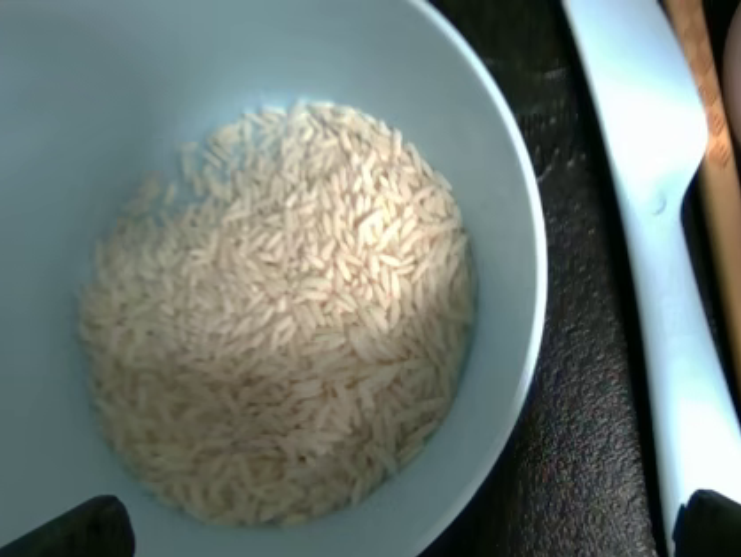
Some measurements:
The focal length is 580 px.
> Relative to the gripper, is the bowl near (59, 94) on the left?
yep
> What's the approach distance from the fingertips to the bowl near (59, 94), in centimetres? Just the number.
6
